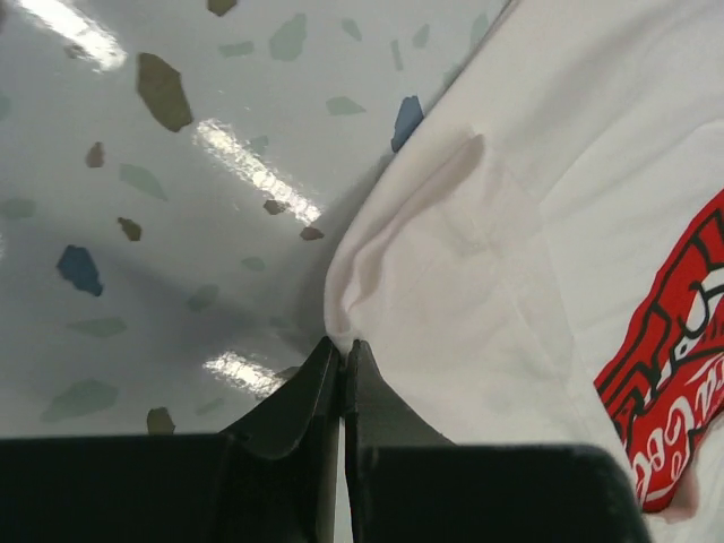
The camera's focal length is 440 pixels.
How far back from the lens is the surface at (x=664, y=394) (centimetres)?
Roughly 32.5 centimetres.
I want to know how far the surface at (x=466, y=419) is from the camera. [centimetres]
Roughly 21.8 centimetres.
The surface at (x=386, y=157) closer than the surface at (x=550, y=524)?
No.
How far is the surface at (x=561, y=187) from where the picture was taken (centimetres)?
Roughly 21.2 centimetres.
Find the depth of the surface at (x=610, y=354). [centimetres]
Roughly 27.6 centimetres.
